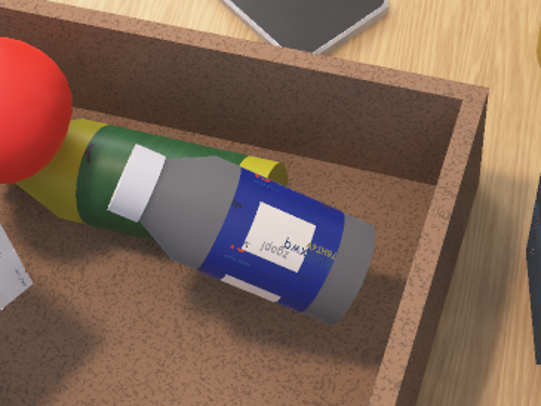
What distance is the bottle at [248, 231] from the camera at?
From the look of it, the bottle at [248, 231] is 0.428 meters from the camera.
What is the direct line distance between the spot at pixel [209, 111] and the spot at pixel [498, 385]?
The 3D distance between the spot at pixel [209, 111] and the spot at pixel [498, 385] comes to 0.200 meters.
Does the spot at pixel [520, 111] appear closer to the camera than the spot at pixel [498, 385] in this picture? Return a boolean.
false
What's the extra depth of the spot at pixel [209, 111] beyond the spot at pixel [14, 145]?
Seen from the camera, the spot at pixel [209, 111] lies further off than the spot at pixel [14, 145] by about 0.083 meters.
